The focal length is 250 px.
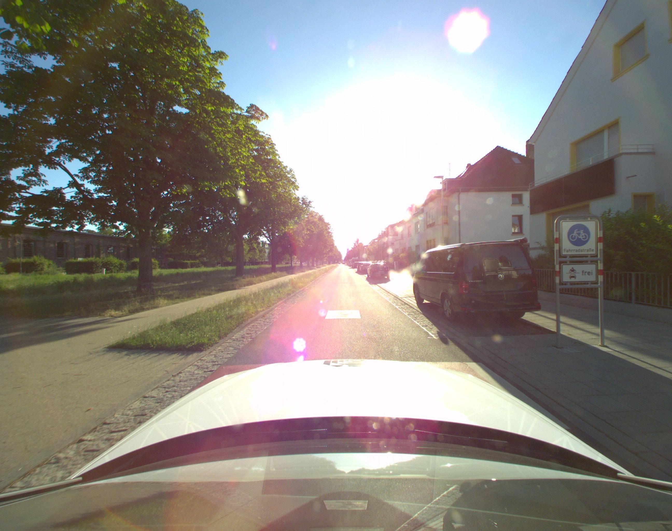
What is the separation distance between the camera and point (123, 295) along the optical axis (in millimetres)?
9519

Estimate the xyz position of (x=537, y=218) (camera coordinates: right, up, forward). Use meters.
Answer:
(8.92, 2.06, 11.42)

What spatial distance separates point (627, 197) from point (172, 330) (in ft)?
44.3

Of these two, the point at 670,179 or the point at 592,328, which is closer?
the point at 592,328

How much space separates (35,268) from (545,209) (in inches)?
2047

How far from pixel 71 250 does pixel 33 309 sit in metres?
51.2

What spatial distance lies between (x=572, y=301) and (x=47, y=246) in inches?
2422

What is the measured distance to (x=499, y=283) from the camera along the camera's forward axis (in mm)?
5720

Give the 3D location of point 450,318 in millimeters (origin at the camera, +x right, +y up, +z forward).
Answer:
(2650, -1281, 6048)

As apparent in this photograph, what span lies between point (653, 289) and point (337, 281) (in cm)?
1704

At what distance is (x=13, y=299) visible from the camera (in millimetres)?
9484

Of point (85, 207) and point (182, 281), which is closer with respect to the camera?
point (85, 207)

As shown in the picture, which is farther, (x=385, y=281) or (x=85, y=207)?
(x=385, y=281)

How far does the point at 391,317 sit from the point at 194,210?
48.7 ft

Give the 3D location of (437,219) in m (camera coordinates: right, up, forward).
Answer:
(8.98, 4.12, 23.36)

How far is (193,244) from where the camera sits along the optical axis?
16.7m

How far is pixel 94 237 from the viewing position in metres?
46.5

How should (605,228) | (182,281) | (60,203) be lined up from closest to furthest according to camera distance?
1. (605,228)
2. (60,203)
3. (182,281)

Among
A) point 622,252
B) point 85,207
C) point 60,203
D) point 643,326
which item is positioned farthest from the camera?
point 85,207

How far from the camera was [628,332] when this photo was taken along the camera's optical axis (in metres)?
4.91

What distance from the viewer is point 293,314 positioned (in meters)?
7.84

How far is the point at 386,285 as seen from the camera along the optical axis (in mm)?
17187

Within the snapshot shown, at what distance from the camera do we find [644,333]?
477 cm
